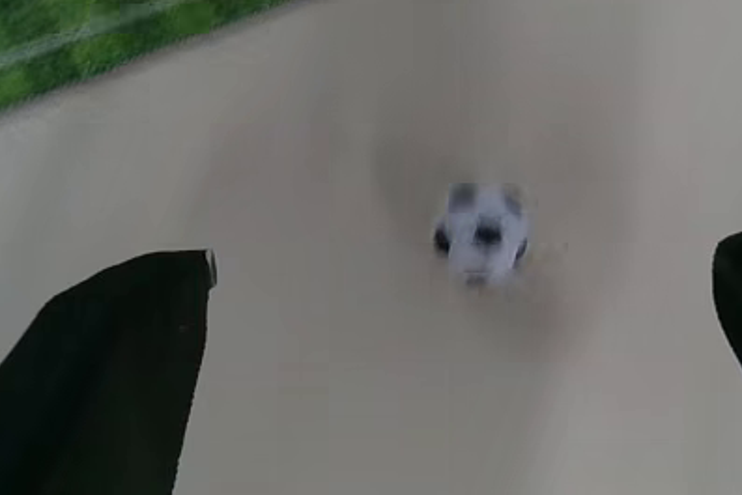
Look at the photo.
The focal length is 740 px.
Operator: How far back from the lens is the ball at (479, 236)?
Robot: 162 mm.
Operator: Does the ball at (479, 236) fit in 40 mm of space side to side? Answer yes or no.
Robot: Yes.
